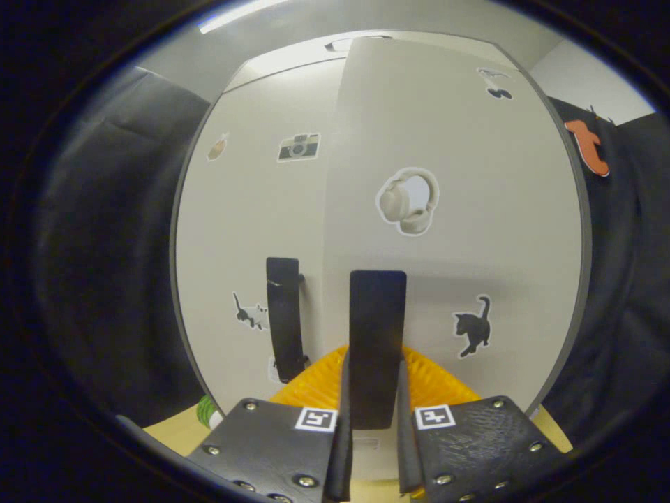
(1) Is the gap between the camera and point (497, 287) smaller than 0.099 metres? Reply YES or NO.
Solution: NO
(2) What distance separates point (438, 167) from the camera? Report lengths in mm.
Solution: 172 millimetres
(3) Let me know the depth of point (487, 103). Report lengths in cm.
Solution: 15.0 centimetres
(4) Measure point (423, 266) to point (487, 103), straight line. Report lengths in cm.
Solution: 22.3 centimetres
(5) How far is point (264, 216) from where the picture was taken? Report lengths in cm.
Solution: 22.6 centimetres
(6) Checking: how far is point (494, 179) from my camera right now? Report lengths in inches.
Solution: 6.1 inches
